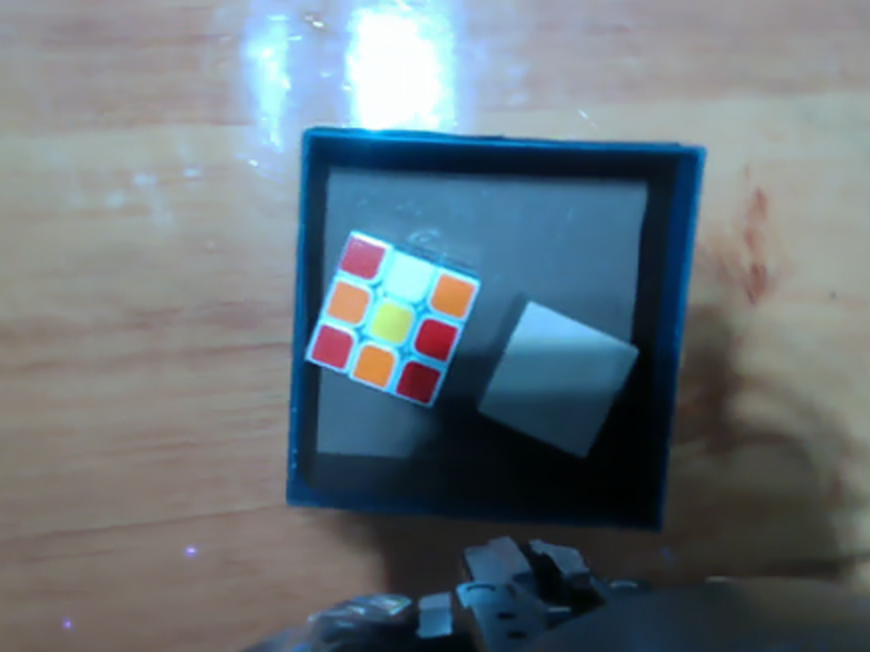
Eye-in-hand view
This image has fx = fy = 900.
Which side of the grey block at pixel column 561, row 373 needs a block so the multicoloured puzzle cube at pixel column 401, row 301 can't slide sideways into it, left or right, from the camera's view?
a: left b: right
a
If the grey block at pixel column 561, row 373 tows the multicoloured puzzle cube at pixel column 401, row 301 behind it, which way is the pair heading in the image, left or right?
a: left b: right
b
